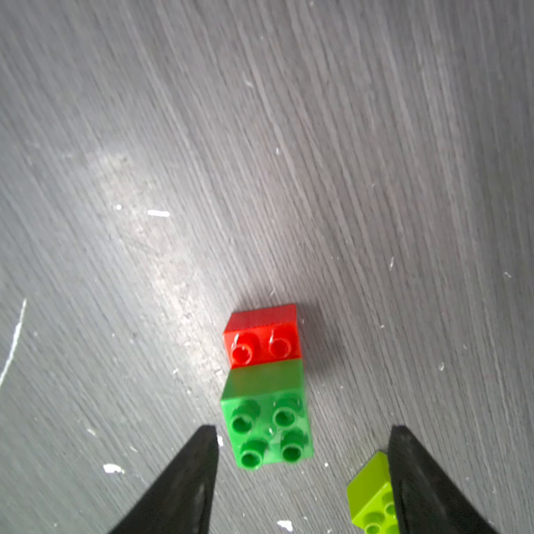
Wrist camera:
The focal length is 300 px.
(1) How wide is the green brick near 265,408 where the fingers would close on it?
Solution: Around 2.9 cm
